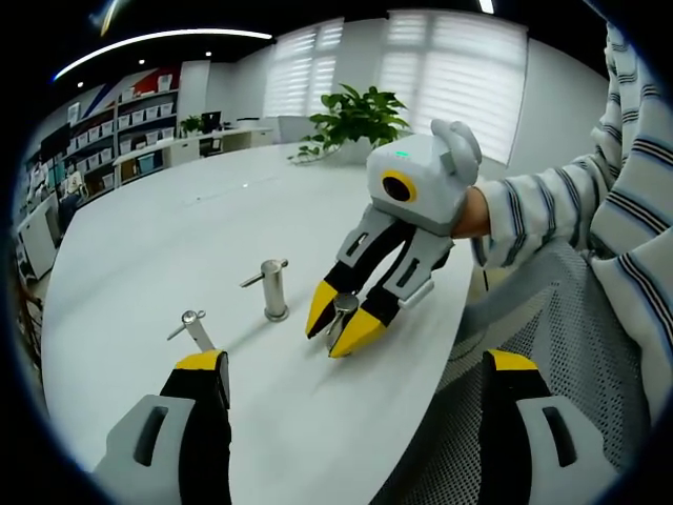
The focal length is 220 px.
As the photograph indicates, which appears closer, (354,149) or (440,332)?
(440,332)

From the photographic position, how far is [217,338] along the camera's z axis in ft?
0.604

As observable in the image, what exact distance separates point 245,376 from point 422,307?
0.701 ft

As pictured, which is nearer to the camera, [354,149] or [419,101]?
[354,149]

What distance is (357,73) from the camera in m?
2.138

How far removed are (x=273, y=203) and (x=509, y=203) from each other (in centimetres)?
43.4

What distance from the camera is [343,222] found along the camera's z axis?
1.376 ft

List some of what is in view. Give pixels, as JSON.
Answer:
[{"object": "striped sleeve", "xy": [590, 200]}]

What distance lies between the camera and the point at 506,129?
5.057 feet

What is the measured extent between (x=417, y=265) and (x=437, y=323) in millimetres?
120

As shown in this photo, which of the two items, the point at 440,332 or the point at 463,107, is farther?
the point at 463,107

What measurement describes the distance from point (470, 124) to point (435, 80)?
63.2 cm

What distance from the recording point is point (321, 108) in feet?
8.771

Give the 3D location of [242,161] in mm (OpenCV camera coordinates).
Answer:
(-450, -401, 784)

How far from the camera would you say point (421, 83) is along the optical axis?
1813 millimetres

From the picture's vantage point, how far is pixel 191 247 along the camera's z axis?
290 mm

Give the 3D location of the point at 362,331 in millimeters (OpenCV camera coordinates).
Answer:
(8, 54, 158)

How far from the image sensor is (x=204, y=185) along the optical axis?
518mm
